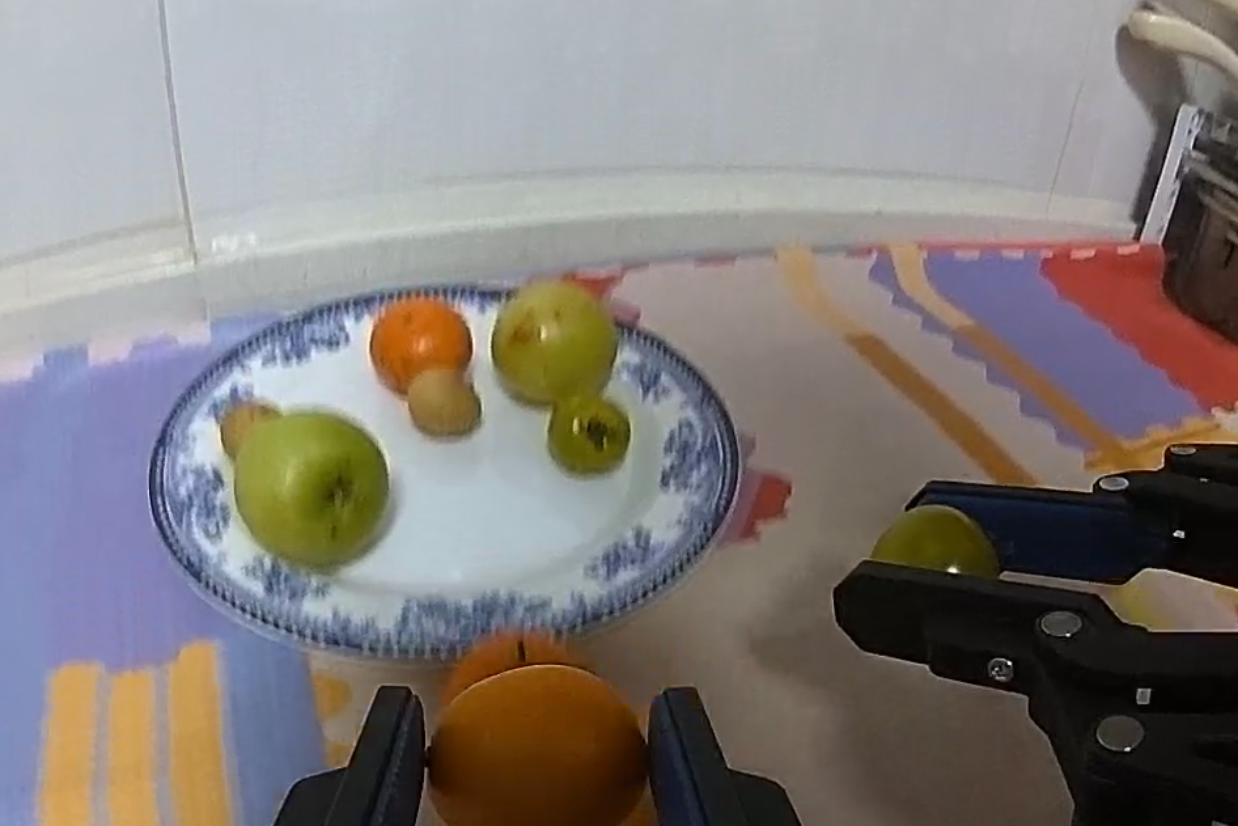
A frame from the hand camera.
With pixel columns counted from the left edge, is the centre column minus the big yellow-green fruit near column 940, row 539's column negative or positive?
negative
If this photo were flipped top-to-bottom, on which side would the big yellow-green fruit near column 940, row 539 appear, left or right?
right
To move the green fruit near column 308, row 474 off the picture by the shortest route, should it be slid left or right?
left
Someone directly behind the camera, looking where it looks, wants to face the green fruit near column 308, row 474. Should they turn right or left?
left
